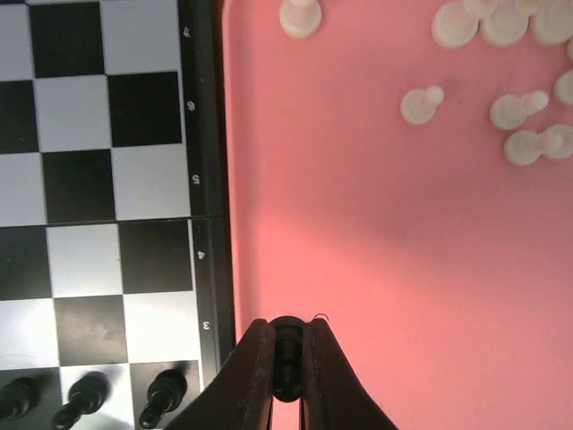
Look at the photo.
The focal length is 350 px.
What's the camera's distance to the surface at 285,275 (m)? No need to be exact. 0.17 m
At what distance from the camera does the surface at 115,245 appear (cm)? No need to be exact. 15 cm
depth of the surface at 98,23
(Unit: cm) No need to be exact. 15 cm
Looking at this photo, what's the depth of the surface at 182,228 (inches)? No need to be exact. 6 in
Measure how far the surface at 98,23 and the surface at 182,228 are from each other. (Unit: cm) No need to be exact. 10 cm
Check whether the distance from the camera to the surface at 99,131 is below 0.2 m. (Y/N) Y
